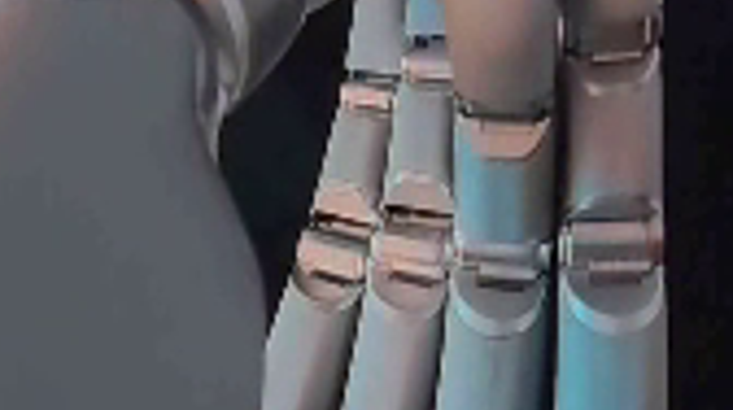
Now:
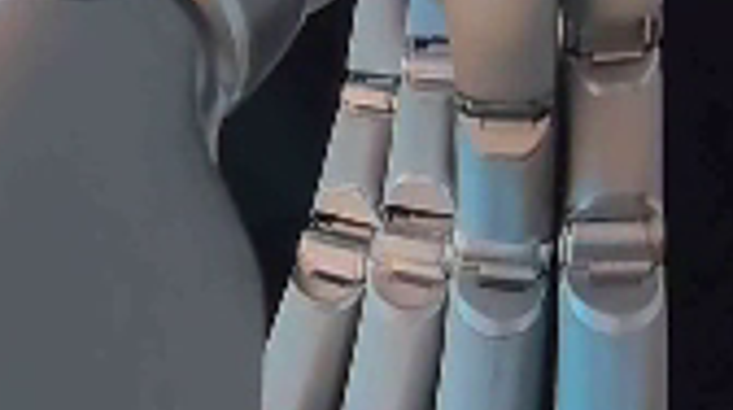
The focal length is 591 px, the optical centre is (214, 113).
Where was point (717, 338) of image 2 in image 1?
[727, 280]
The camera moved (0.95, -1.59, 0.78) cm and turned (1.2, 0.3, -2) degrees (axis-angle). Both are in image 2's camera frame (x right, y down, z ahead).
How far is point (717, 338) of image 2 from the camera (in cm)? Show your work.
Same point in image 1: (727, 280)
Lens distortion: too large to triangulate
Depth ≈ 42.4 cm
